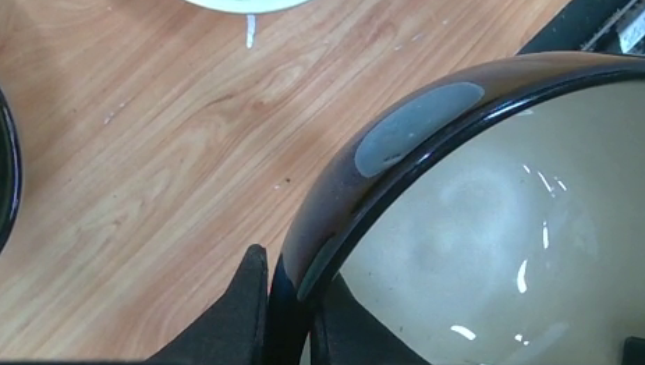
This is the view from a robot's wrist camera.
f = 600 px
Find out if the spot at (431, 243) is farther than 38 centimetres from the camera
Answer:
no
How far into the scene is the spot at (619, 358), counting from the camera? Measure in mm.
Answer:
about 165 millimetres
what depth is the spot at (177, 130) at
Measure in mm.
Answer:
about 282 millimetres
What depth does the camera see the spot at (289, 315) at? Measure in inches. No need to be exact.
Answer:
about 4 inches
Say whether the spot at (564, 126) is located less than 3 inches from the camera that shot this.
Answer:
no
